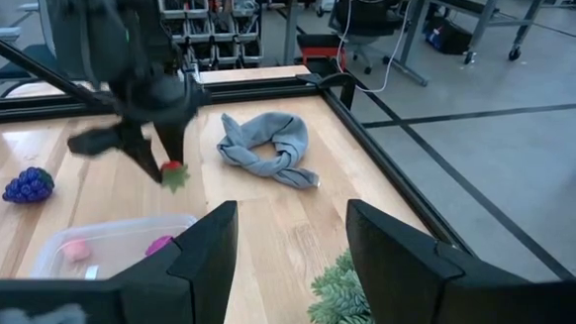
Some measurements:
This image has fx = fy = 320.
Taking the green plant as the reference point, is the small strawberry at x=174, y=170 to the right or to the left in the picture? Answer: Left.
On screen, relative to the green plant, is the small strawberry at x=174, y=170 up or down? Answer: Up.
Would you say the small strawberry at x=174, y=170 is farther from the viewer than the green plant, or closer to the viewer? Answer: Farther.
